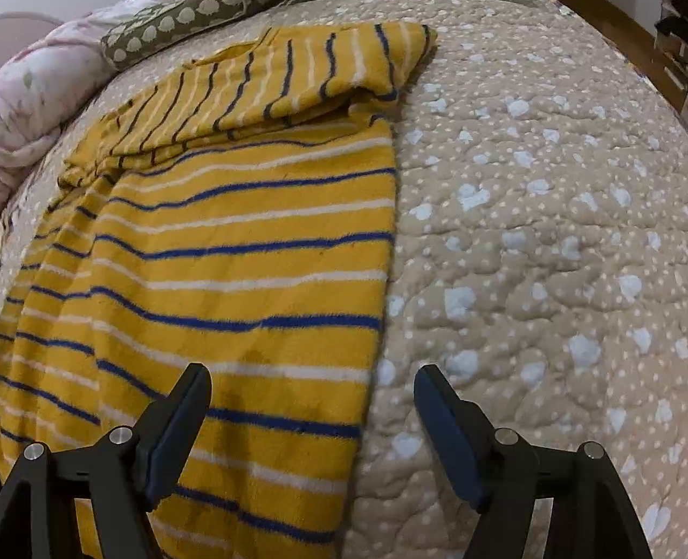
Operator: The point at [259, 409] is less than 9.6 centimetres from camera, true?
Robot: No.
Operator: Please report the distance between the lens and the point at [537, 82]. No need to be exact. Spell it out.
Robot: Twenty centimetres.
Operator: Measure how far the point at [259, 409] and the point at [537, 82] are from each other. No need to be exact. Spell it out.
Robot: Twenty-nine centimetres.
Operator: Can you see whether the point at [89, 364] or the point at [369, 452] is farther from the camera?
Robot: The point at [89, 364].
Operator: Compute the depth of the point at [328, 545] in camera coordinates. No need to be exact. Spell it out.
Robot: Ten centimetres.
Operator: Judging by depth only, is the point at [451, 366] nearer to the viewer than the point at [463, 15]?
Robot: Yes.
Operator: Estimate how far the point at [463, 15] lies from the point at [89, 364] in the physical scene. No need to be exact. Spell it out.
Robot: Forty-seven centimetres.
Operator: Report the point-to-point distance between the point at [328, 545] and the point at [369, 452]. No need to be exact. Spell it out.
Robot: Four centimetres.
